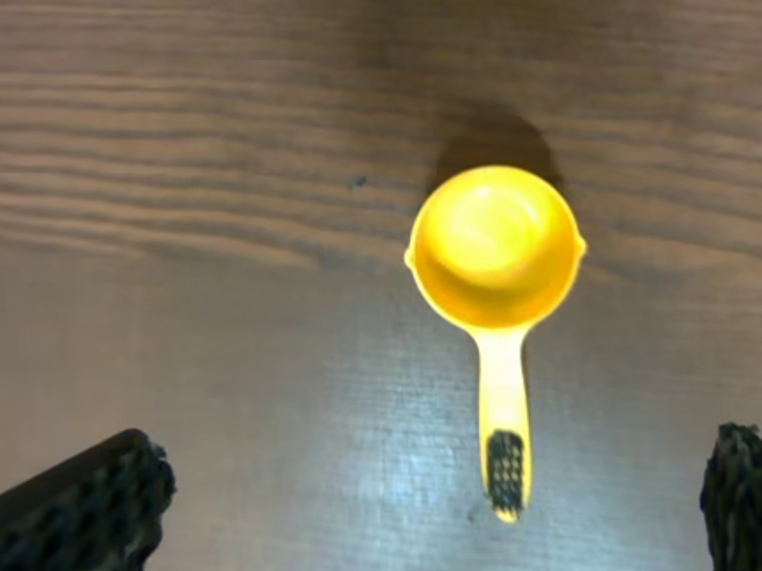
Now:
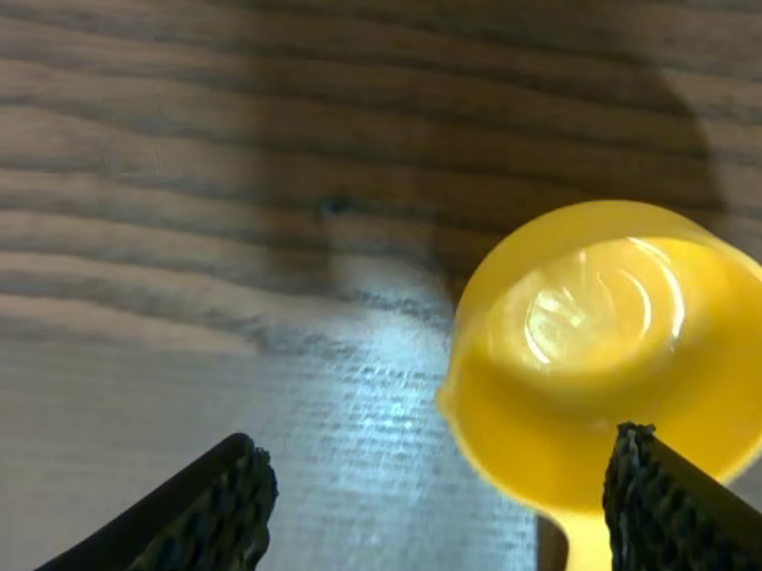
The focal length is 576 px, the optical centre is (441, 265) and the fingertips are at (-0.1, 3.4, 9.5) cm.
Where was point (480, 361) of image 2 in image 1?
[431, 258]
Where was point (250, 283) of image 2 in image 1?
[316, 225]
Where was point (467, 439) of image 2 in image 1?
[422, 283]
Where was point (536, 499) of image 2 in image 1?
[461, 321]
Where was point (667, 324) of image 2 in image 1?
[531, 242]
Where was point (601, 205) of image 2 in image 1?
[489, 169]
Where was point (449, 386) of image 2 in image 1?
[414, 253]
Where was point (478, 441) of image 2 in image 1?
[430, 288]
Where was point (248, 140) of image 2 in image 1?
[320, 150]
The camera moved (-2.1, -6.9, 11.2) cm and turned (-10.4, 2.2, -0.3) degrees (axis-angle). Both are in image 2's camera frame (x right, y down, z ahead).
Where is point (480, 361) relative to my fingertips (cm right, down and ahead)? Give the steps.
Match in image 1: (431, 258)
Lens distortion: small
Without the rotation = (431, 258) rotated by (10.4, -2.2, 0.3) degrees = (409, 152)
Disparity in y = 152 − 361 = -209 px
Pixels from centre = 152 − 265 = -113 px
Depth = (focal length × move down − pixels from centre × move ahead) ÷ disparity = (576 × (-6.9) − (-113) × 11.2) ÷ (-209) = (-3974.4 − (-1265.6)) ÷ (-209) = -2708.8 ÷ (-209) = 13.0 cm
Right of the camera = (x − centre x) × depth ÷ focal length = (480 − 441) × 13.0 ÷ 576 = 0.9 cm
Down from the camera = (y − centre y) × depth ÷ focal length = (361 − 265) × 13.0 ÷ 576 = 2.2 cm
Offset = (right, down, depth) − fingertips = (0.9, 2.2, 13.0) − (-0.1, 3.4, 9.5) = (1.0, -1.2, 3.5) cm
Between the fingers? no
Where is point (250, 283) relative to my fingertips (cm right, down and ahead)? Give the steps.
Match in image 1: (316, 225)
Lens distortion: small
Without the rotation = (316, 225) rotated by (10.4, -2.2, 0.3) degrees = (289, 116)
Disparity in y = 116 − 283 = -167 px
Pixels from centre = 116 − 265 = -149 px
Depth = (focal length × move down − pixels from centre × move ahead) ÷ disparity = (576 × (-6.9) − (-149) × 11.2) ÷ (-167) = (-3974.4 − (-1668.8)) ÷ (-167) = -2305.6 ÷ (-167) = 13.8 cm
Right of the camera = (x − centre x) × depth ÷ focal length = (250 − 441) × 13.8 ÷ 576 = -4.6 cm
Down from the camera = (y − centre y) × depth ÷ focal length = (283 − 265) × 13.8 ÷ 576 = 0.4 cm
Offset = (right, down, depth) − fingertips = (-4.6, 0.4, 13.8) − (-0.1, 3.4, 9.5) = (-4.5, -3.0, 4.3) cm
Between the fingers? no
